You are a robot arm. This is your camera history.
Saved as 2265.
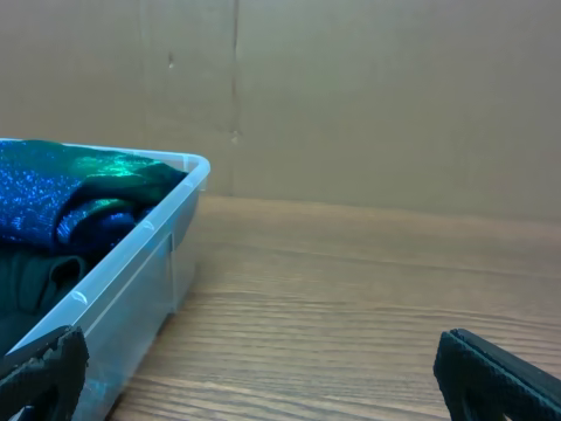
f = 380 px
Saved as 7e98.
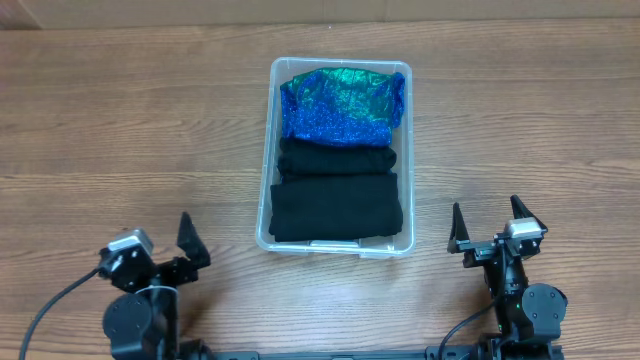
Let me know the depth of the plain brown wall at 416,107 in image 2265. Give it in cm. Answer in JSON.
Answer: {"estimate_cm": 58.1}
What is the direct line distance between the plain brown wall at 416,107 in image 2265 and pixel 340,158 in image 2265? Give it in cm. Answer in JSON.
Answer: {"estimate_cm": 13.5}
